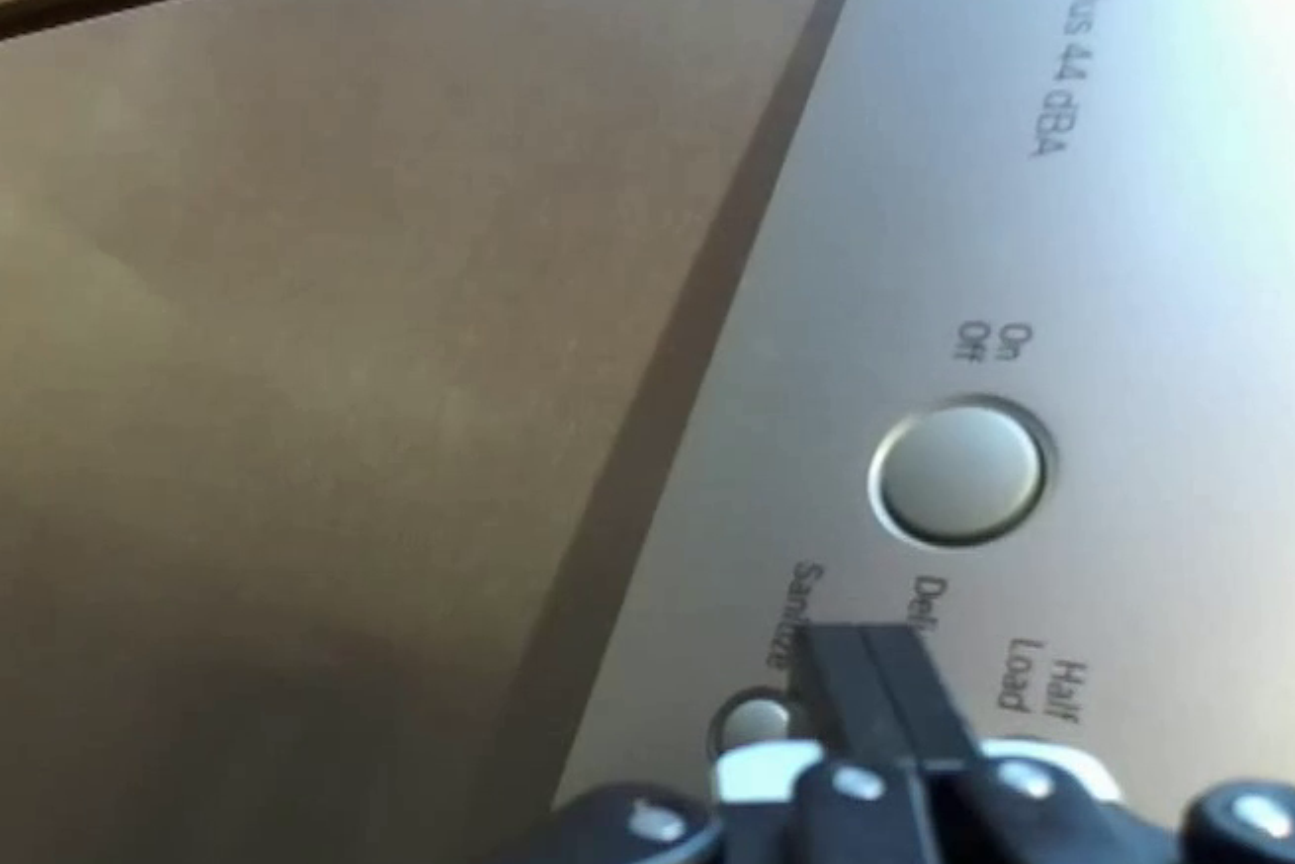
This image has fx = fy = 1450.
**How wide should I open the fingers to get around the small round button near (957, 469)? Use centimeters. Leave out the unit.**
2.3

**Find the depth of the small round button near (957, 469). Use centimeters. Leave out the unit.**
19.8

